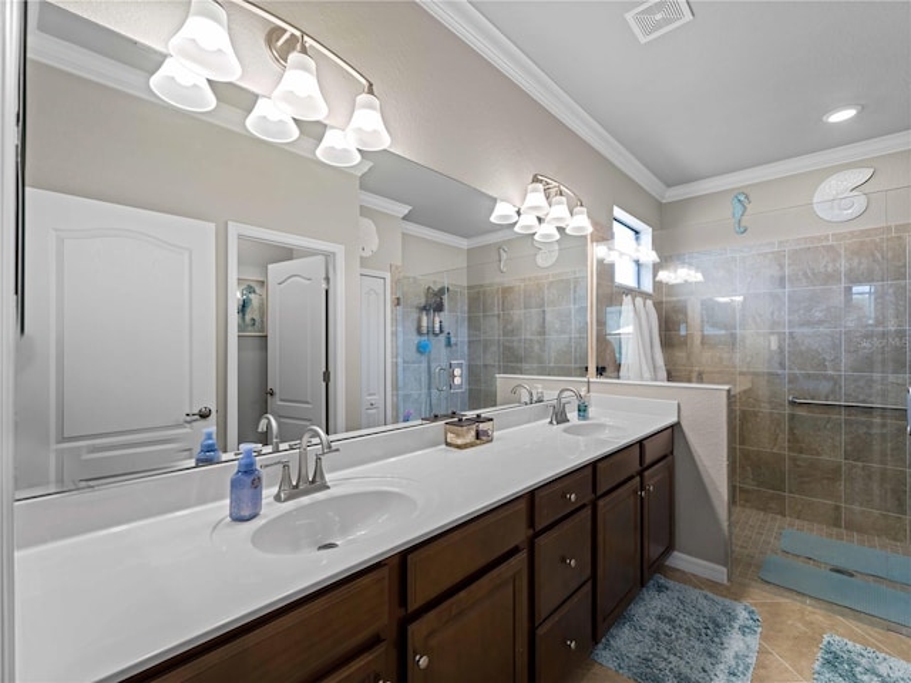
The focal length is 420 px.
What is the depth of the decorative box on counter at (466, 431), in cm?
170.5
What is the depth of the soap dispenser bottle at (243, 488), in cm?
98.9
